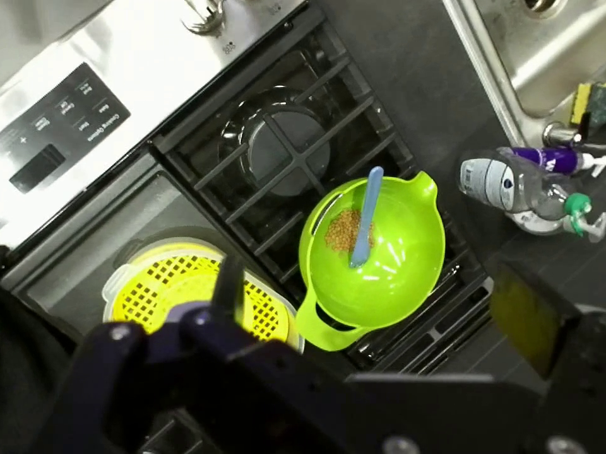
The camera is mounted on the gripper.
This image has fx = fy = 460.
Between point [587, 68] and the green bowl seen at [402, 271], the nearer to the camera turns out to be the green bowl seen at [402, 271].
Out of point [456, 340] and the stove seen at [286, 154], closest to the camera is the stove seen at [286, 154].
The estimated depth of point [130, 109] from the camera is 52.2 centimeters.
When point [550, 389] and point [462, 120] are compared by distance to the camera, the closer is point [550, 389].
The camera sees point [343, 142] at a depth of 62.2 centimeters.
